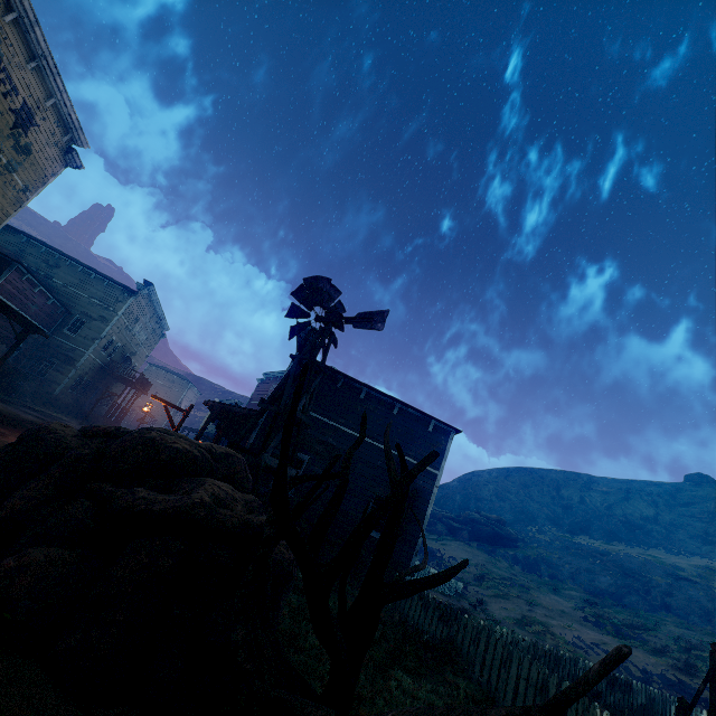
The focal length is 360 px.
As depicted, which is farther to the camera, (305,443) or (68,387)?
(68,387)

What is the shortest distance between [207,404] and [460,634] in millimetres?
11502

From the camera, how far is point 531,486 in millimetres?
67188

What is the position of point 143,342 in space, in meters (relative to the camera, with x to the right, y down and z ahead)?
(-23.47, -1.65, 39.22)

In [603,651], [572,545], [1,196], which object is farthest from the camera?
[572,545]

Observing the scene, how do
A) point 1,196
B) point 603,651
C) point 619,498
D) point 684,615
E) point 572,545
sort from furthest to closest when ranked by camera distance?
point 619,498 → point 572,545 → point 684,615 → point 603,651 → point 1,196

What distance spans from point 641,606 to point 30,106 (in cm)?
5742

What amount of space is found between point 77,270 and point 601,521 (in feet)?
248

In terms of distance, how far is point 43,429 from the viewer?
502cm

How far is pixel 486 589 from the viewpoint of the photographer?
30547mm

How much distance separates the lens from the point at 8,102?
14.1m

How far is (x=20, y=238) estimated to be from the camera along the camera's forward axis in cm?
2917

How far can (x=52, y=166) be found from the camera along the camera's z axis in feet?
57.5

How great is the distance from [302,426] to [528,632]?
913 inches

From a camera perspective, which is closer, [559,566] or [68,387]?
[68,387]

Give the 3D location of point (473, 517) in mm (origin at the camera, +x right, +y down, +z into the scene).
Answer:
(15990, 22015, 49438)

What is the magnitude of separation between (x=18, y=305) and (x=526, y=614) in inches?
1591

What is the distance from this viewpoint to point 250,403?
4244 cm

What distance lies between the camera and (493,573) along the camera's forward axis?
117 feet

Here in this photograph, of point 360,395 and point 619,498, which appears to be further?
point 619,498

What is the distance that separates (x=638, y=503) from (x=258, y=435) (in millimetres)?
69595

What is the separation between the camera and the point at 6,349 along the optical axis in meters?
24.3

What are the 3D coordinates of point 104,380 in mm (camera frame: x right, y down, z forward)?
(-24574, 2224, 34719)
